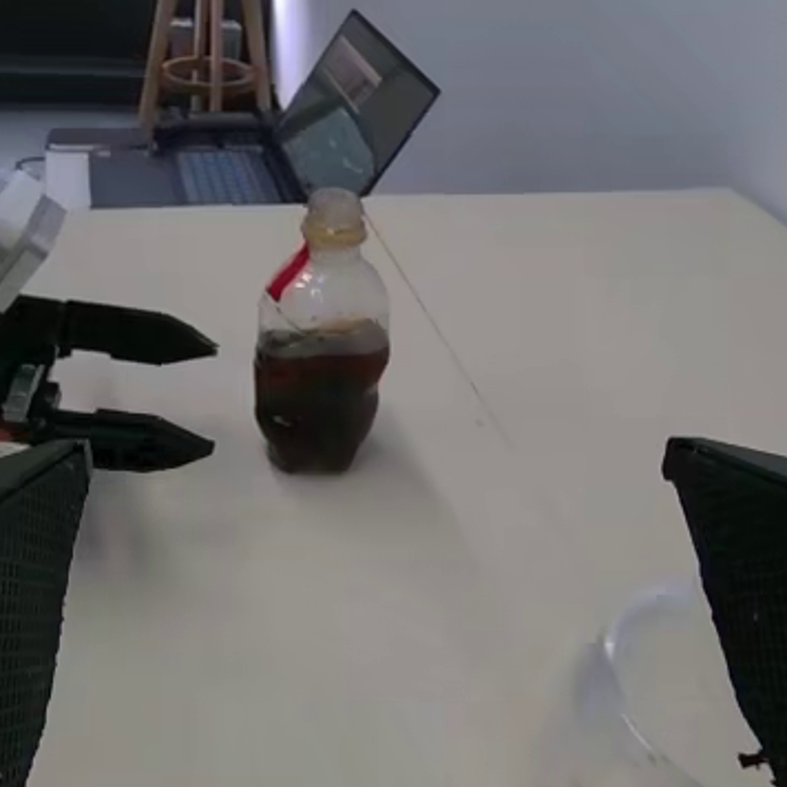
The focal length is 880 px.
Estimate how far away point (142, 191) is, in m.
1.04
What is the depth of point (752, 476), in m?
0.09
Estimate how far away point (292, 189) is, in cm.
101.8
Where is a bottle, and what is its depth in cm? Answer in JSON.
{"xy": [326, 310], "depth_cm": 41.1}
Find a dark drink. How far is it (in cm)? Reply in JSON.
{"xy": [315, 376], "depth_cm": 42.2}
